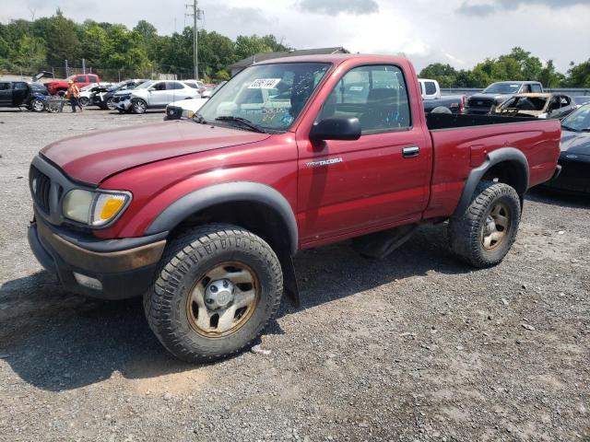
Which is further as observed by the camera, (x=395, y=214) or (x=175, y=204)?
(x=395, y=214)

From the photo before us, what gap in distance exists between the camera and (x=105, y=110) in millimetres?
27984

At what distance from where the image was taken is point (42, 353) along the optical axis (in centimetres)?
317

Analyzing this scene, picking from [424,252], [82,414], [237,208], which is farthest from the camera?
[424,252]

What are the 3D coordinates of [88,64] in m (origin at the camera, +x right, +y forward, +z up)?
(-28.41, 67.88, 21.45)

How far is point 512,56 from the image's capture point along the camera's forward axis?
72.9 m

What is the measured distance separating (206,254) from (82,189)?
77 cm

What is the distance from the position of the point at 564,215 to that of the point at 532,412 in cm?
481

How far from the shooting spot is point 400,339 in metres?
3.48

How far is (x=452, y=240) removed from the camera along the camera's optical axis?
4.58 metres

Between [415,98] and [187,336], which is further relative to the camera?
[415,98]

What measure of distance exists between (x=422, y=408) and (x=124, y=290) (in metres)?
1.79

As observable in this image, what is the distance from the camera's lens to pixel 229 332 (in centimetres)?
314

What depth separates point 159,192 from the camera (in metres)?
2.72

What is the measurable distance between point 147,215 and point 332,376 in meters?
1.47

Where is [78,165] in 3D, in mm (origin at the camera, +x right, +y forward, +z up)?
(-1255, 2871, 324)

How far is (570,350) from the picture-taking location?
339 cm

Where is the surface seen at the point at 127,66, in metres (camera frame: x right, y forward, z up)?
(-23.62, 69.81, 21.80)

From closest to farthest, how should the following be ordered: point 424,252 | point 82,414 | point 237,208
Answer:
point 82,414, point 237,208, point 424,252

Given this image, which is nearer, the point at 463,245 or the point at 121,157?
the point at 121,157

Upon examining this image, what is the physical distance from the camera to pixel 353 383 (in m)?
2.97

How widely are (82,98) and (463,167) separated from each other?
2989cm

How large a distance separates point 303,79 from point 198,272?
5.37ft
